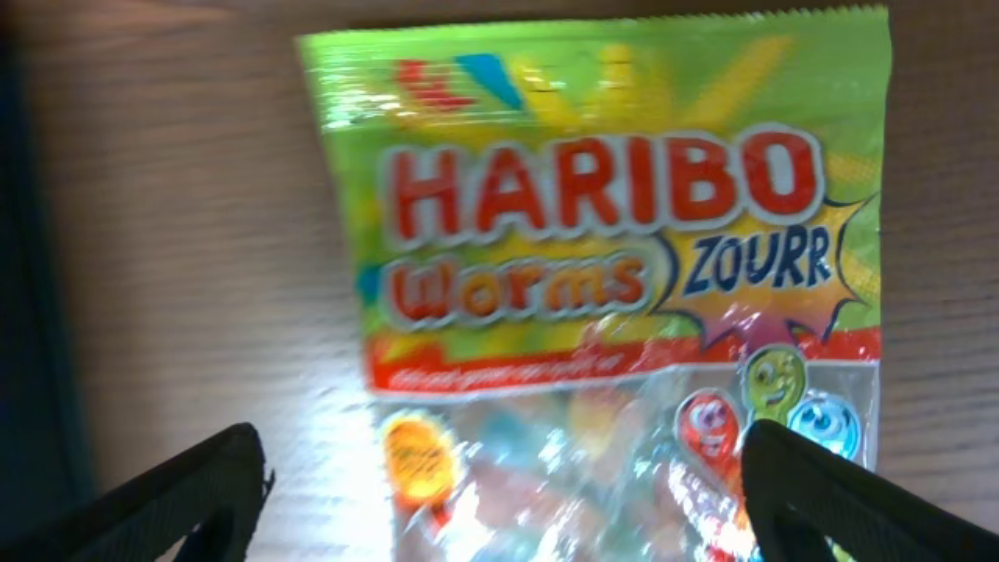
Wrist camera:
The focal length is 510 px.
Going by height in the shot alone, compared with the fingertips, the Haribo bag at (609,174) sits higher.
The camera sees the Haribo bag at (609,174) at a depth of 126 mm.
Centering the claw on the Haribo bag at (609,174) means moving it 28 mm right and 42 mm up.
